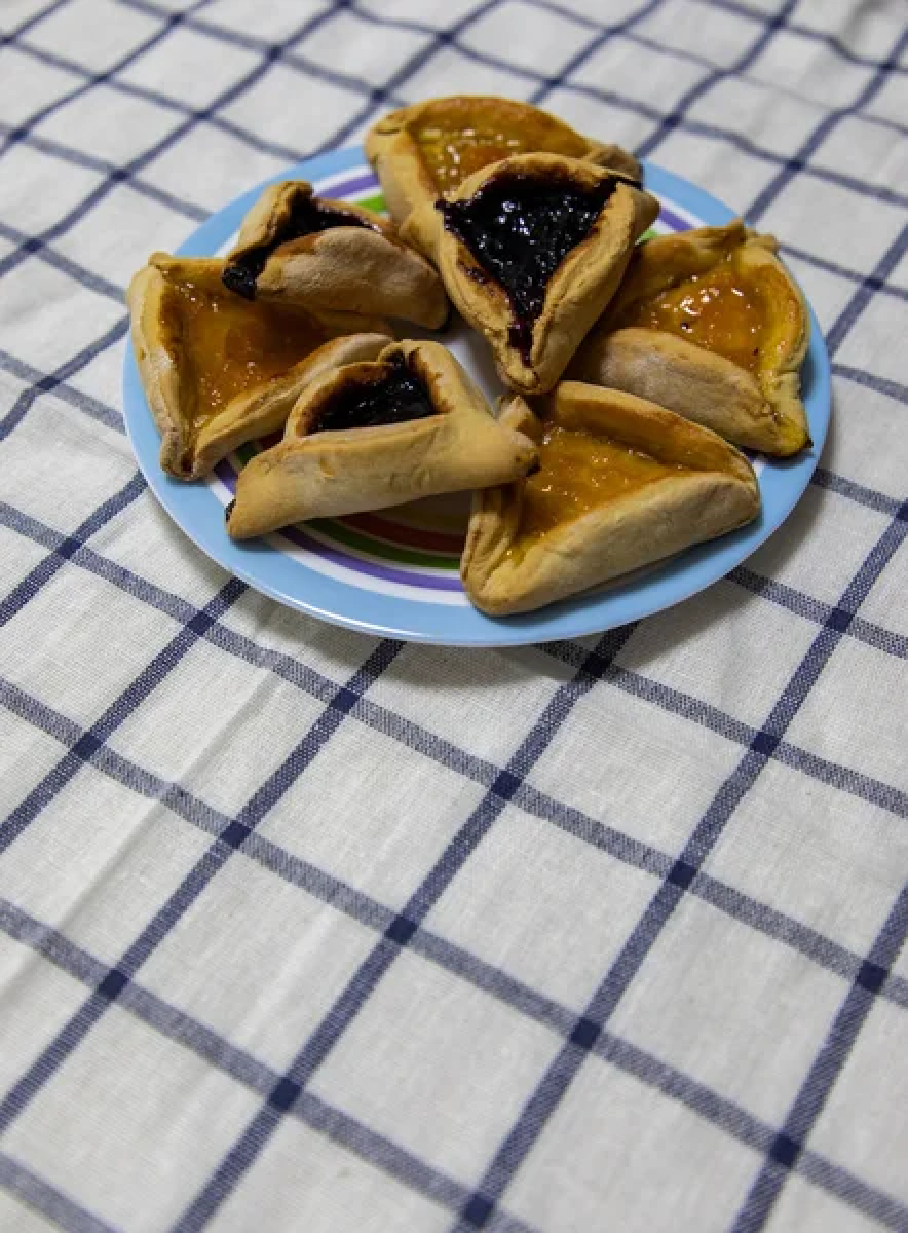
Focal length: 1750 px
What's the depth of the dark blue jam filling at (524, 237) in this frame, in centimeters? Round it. 54 centimeters or so.
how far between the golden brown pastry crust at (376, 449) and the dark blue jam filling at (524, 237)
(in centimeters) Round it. That's roughly 9 centimeters.
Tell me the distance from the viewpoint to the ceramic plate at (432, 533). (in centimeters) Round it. Roughly 53 centimeters from the viewpoint.
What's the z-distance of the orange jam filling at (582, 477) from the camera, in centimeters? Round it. It's about 52 centimeters away.
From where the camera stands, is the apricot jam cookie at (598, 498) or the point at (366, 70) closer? The apricot jam cookie at (598, 498), it seems.
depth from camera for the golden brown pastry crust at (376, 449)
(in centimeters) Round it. Estimated at 50 centimeters.
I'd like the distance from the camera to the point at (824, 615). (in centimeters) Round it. About 53 centimeters from the camera.
